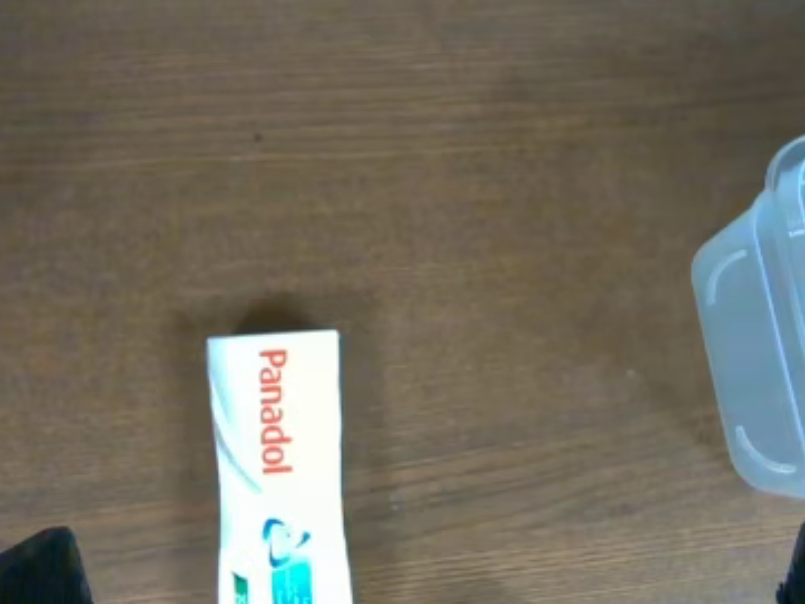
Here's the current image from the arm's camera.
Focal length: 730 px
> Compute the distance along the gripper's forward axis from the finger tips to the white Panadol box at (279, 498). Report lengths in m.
0.138m.
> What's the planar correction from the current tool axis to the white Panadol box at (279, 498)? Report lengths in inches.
2.3in left and 4.2in down.
